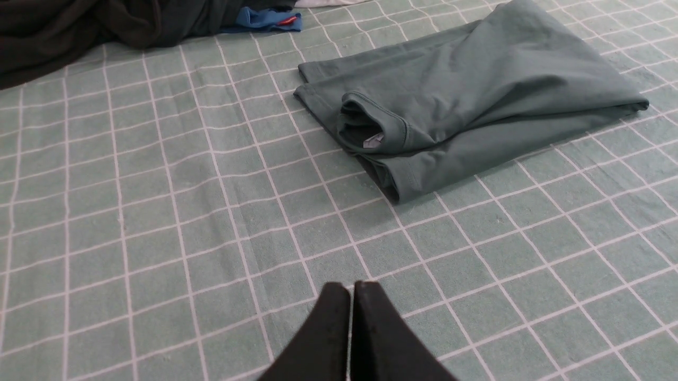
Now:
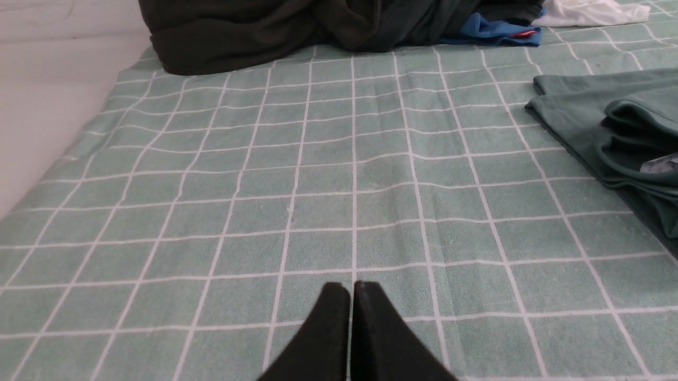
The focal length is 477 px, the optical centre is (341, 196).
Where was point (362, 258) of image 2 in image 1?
[188, 247]
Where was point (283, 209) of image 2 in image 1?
[114, 220]
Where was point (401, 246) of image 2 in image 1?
[216, 231]
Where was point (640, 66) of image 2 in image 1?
[373, 45]
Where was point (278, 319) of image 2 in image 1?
[134, 310]
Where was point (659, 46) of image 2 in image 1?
[386, 24]
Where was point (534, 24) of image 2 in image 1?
[296, 7]
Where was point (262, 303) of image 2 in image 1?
[118, 301]
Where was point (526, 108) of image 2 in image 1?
[294, 95]
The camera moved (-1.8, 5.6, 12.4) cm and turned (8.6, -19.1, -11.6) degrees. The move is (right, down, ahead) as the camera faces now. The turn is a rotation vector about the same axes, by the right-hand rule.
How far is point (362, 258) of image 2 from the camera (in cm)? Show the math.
In image 1: (188, 247)
Lens distortion: small
Corrected for the turn = (188, 247) rotated by (-8.6, 19.1, 11.6) degrees = (336, 301)
Shift in y = 301 − 258 = 43 px
Pixels from centre = 301 − 196 = 105 px
Depth = (focal length × move down − pixels from centre × move ahead) / shift = (477 × 5.6 − 105 × 12.4) / 43 = (2671.2 − 1302) / 43 = 1369.2 / 43 = 31.8 cm
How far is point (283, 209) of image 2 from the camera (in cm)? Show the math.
In image 1: (114, 220)
Lens distortion: small
Corrected for the turn = (114, 220) rotated by (-8.6, 19.1, 11.6) degrees = (279, 260)
Shift in y = 260 − 209 = 51 px
Pixels from centre = 260 − 196 = 64 px
Depth = (focal length × move down − pixels from centre × move ahead) / shift = (477 × 5.6 − 64 × 12.4) / 51 = (2671.2 − 793.6) / 51 = 1877.6 / 51 = 36.8 cm
